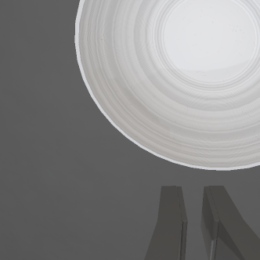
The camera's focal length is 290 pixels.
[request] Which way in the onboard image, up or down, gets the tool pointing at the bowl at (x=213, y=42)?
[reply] up
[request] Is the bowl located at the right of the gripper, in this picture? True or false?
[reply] true
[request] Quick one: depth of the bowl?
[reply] 0.236 metres
